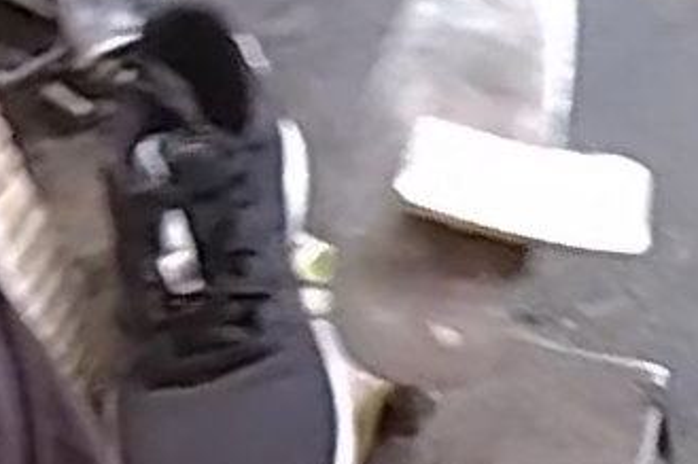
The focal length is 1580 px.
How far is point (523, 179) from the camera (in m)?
0.44
